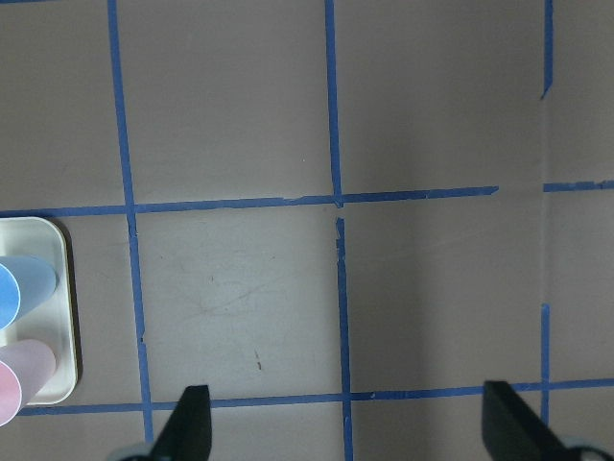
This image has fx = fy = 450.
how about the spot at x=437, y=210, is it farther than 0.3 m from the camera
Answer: yes
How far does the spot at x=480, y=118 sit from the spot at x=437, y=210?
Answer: 0.113 m
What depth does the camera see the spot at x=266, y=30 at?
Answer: 0.491 m
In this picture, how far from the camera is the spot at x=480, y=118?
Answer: 0.506 m
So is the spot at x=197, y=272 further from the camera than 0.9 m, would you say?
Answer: no
